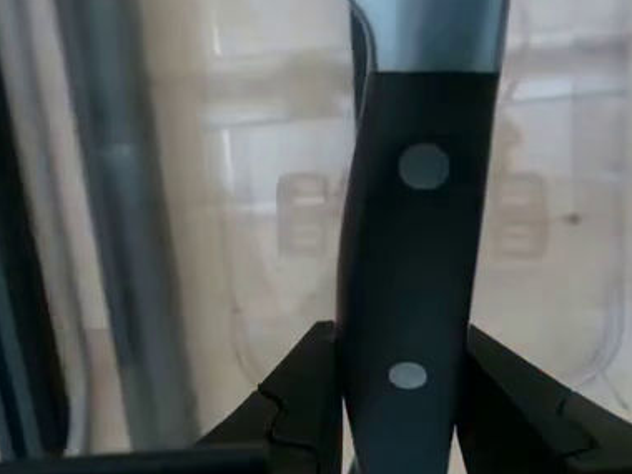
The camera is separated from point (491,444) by 7.9 centimetres.
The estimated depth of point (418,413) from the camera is 8.5 centimetres.
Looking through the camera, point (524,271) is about 19.0 centimetres away.
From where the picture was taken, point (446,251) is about 7.6 centimetres away.
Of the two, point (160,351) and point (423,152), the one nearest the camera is point (423,152).
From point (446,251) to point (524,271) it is 12.8 centimetres.
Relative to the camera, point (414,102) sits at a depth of 7.0 centimetres.
